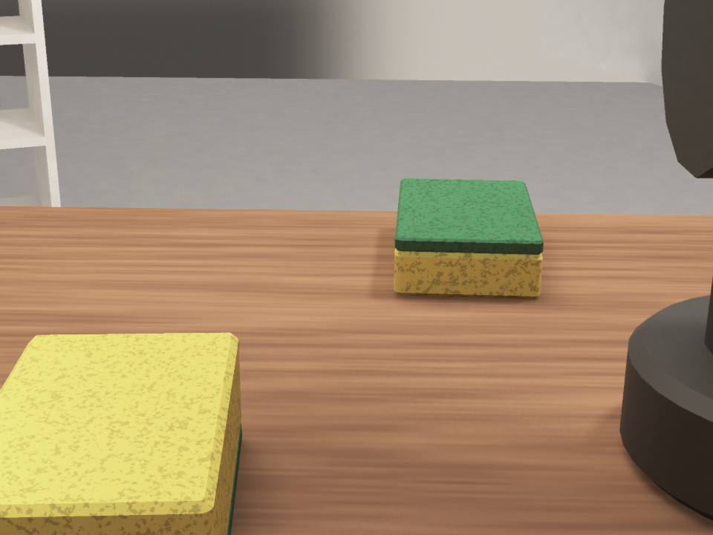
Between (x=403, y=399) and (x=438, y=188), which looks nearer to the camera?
(x=403, y=399)

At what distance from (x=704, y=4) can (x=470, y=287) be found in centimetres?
18.6

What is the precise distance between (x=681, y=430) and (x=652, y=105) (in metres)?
4.139

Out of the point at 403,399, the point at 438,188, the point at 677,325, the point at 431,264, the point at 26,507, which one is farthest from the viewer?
the point at 438,188

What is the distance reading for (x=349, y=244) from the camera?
50.5cm

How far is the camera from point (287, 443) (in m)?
0.328

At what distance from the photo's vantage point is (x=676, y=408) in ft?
0.940

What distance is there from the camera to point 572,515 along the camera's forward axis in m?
0.291

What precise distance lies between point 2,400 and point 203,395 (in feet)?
0.170

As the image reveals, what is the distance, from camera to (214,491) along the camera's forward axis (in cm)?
23.9

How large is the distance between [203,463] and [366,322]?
6.95 inches

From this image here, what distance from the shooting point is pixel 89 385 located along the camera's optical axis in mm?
285

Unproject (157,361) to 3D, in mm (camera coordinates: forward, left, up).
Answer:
(299, 56, -26)

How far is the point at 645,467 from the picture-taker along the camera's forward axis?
30.3 cm

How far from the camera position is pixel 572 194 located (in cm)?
303.0

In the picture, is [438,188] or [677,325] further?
[438,188]

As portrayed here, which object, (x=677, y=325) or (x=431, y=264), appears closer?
(x=677, y=325)

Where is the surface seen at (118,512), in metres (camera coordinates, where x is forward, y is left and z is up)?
(0.231, 0.052, -0.053)

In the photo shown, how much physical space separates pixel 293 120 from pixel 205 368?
145.12 inches

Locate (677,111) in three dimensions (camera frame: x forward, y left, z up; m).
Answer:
(0.299, -0.090, 0.044)

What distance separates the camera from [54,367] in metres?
0.295

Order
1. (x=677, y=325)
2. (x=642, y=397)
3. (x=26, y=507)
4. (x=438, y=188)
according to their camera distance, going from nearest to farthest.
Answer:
(x=26, y=507), (x=642, y=397), (x=677, y=325), (x=438, y=188)

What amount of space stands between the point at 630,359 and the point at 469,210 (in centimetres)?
16.8
